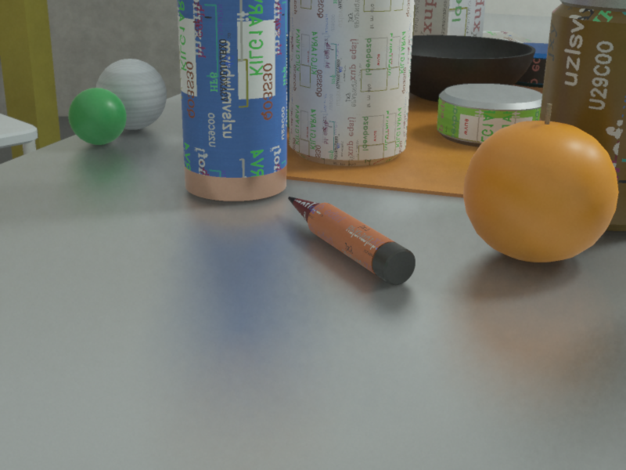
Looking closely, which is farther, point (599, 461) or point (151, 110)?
point (151, 110)

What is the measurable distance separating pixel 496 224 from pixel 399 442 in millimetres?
159

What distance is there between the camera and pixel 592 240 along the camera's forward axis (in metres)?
0.411

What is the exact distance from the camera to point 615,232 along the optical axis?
0.478 metres

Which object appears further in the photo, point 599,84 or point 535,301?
point 599,84

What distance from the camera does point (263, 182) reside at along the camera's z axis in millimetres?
513

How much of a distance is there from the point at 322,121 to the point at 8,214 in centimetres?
21.5

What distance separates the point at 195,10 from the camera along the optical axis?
47.5 centimetres

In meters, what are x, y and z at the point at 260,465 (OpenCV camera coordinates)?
(-0.017, 0.075, 0.271)

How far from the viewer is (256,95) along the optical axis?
0.491 meters

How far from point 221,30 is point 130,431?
10.32 inches

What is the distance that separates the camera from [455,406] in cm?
30.6

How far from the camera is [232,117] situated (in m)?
0.492

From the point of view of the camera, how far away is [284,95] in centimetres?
51.1

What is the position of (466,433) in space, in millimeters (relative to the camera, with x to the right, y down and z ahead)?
(54, 69, 290)

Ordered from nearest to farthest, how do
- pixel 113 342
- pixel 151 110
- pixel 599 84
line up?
pixel 113 342, pixel 599 84, pixel 151 110

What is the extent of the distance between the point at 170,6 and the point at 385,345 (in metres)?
3.669
